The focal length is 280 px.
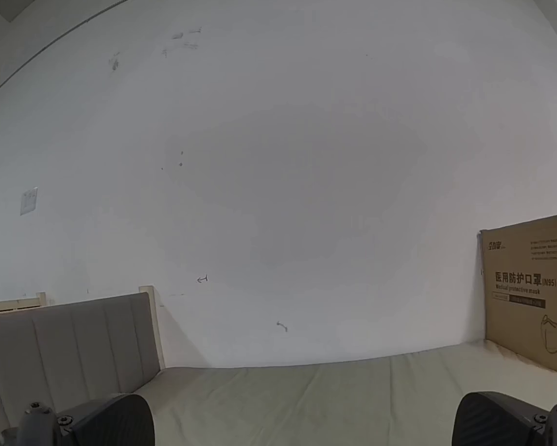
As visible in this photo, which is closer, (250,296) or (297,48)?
(250,296)

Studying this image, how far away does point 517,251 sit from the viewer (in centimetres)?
75.7

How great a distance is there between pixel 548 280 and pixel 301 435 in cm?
88.5

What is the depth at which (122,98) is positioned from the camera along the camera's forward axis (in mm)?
1416

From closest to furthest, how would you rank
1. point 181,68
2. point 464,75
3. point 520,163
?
point 520,163
point 464,75
point 181,68

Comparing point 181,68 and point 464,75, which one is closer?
point 464,75

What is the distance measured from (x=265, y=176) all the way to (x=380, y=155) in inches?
20.12

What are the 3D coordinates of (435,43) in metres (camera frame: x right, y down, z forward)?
(0.837, -1.058, 1.189)

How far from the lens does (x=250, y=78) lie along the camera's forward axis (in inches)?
51.03

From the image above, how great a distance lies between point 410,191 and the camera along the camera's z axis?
3.610 feet

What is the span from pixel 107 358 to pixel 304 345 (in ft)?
2.554

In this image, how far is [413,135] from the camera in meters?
1.135

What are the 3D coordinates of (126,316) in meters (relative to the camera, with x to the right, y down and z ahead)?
(-0.609, 0.345, 0.943)

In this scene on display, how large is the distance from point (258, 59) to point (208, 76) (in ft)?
0.904

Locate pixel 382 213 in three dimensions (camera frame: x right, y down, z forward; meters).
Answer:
(0.433, -0.048, 1.105)

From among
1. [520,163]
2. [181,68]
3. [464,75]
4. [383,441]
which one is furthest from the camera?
[181,68]

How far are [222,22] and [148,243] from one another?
1.353 metres

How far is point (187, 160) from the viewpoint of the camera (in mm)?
1270

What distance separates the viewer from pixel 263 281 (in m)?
1.131

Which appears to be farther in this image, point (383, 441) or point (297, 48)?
point (297, 48)

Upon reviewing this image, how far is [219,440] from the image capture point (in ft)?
1.675

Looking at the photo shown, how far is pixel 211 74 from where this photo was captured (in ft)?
4.387

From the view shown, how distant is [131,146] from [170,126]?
0.812 feet
